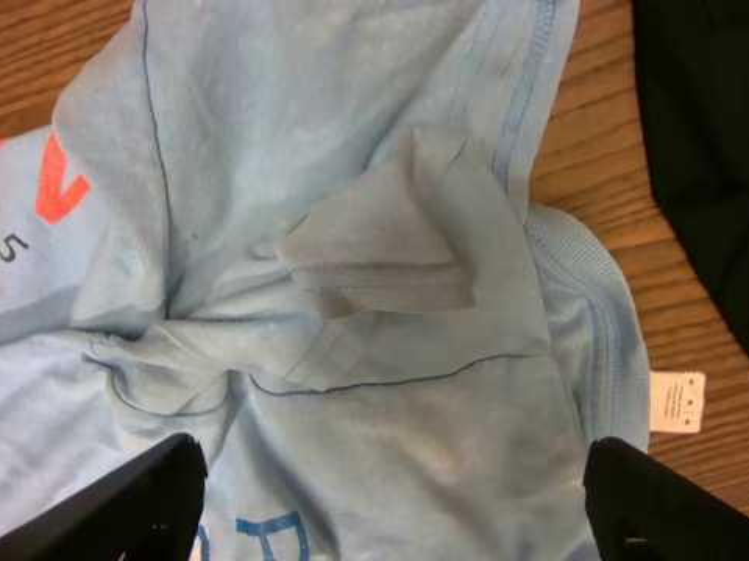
Which way should the cloth at [247, 264] slide to reach the nearer side edge of the photo, left or right?
Answer: left
If this photo were flipped horizontally, which side would the small white tag at [676, 387] be on, right or left?
Answer: left
